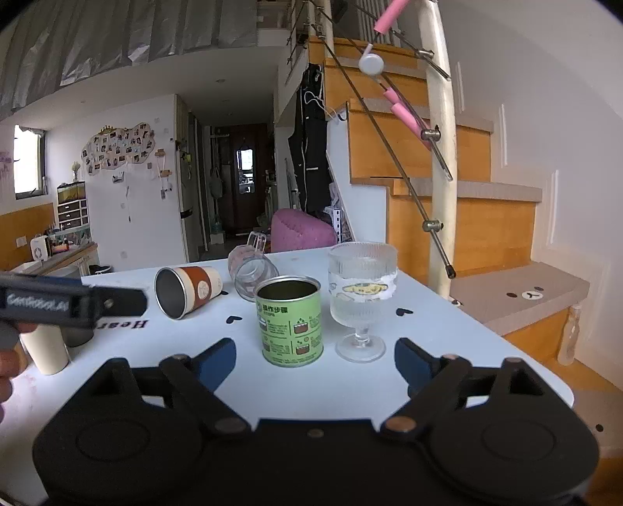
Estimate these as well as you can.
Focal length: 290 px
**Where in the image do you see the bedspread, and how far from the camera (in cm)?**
I don't see the bedspread anywhere in the frame.

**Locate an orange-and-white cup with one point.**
187,286

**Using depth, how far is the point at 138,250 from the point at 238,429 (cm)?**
330.8 cm

